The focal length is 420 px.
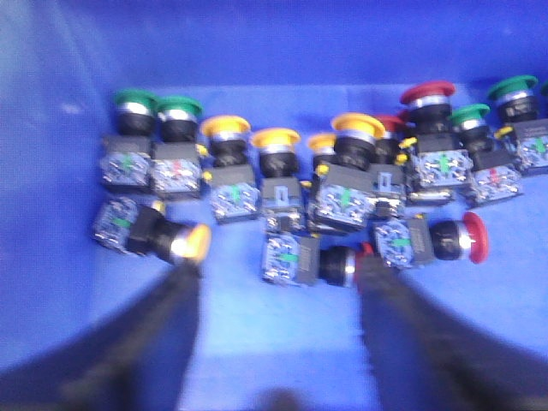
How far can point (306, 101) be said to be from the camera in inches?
14.28

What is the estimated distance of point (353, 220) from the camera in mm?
281

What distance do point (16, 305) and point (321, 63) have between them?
0.262m

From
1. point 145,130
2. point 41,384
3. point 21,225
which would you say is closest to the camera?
point 41,384

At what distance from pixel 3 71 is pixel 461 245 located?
0.296m

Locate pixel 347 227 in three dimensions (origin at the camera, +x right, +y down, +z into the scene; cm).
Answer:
(5.0, 2.8, 28.7)

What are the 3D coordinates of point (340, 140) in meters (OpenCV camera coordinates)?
(0.046, -0.032, 0.296)

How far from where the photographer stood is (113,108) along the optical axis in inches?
12.95

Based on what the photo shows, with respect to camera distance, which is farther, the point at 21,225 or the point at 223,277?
the point at 223,277

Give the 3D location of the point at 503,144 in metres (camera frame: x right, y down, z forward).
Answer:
(0.183, -0.034, 0.340)

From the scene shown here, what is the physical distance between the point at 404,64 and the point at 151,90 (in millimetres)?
210

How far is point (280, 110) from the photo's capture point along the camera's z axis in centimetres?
35.9

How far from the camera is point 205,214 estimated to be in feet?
1.074

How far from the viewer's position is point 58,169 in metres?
0.256

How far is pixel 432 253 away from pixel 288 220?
0.104 metres

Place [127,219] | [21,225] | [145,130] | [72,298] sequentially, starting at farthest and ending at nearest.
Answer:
[145,130] > [127,219] > [72,298] > [21,225]

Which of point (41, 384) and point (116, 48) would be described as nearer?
point (41, 384)

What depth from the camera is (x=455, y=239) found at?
0.983 ft

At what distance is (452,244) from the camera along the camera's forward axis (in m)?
0.300

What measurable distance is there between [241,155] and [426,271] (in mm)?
166

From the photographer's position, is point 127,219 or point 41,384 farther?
point 127,219

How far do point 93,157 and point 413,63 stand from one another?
25.8 centimetres

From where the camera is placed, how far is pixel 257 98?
0.362 metres
